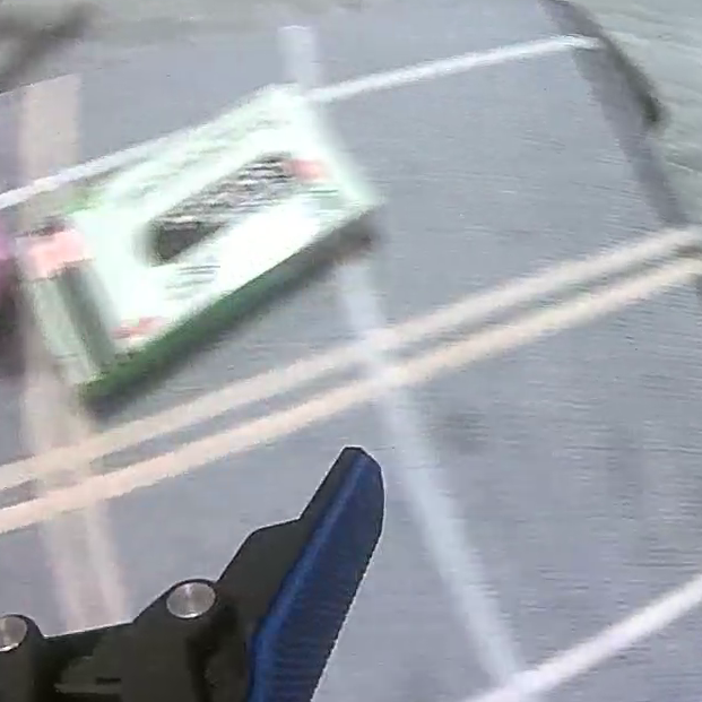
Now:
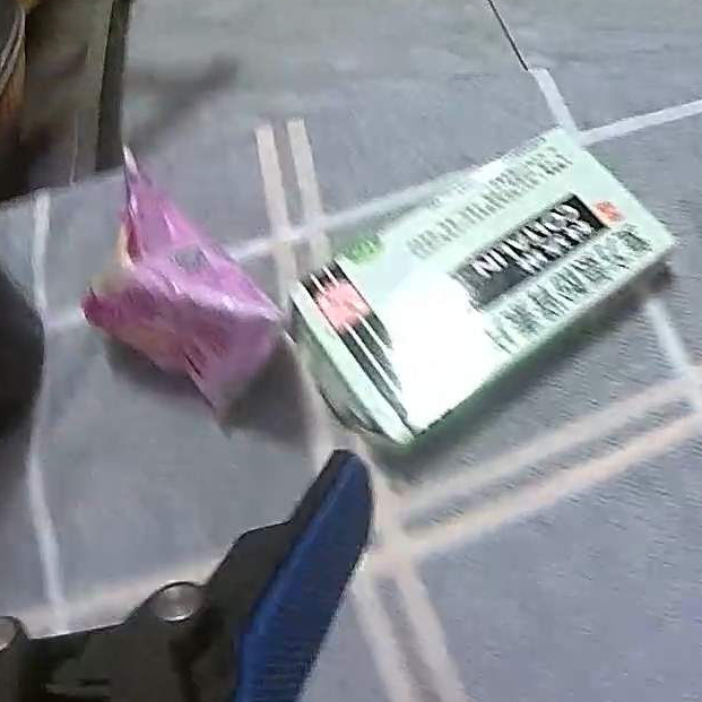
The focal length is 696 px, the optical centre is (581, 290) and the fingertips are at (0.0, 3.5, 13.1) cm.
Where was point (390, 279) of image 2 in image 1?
[106, 229]
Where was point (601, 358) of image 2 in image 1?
[291, 315]
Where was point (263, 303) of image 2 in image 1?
[1, 250]
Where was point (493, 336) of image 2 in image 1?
[178, 287]
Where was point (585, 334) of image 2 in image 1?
[276, 290]
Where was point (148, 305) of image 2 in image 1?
out of view
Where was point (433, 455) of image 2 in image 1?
[123, 399]
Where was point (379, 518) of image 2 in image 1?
[72, 458]
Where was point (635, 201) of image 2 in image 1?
[351, 159]
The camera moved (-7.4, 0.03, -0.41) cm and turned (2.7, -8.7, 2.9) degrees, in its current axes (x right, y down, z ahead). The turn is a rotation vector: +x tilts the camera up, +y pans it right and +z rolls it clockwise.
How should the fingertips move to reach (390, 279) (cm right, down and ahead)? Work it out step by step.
Match in image 1: (106, 229)
Lens distortion: too large to triangulate
Depth ~ 23.3 cm
Right of the camera ~ -6.6 cm
Down from the camera ~ -0.4 cm
Offset = (right, down, depth) - fingertips = (-6.6, -0.4, 23.3) - (0.0, 3.5, 13.1) = (-6.6, -3.9, 10.2) cm
Between the fingers? no
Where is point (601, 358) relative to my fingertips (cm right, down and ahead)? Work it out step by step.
Match in image 1: (291, 315)
Lens distortion: too large to triangulate
Depth ~ 24.8 cm
Right of the camera = (x - centre x) * depth / focal length = (601 - 581) * 24.8 / 696 = 0.7 cm
Down from the camera = (y - centre y) * depth / focal length = (358 - 290) * 24.8 / 696 = 2.4 cm
Offset = (right, down, depth) - fingertips = (0.7, 2.4, 24.8) - (0.0, 3.5, 13.1) = (0.7, -1.1, 11.7) cm
Between the fingers? no
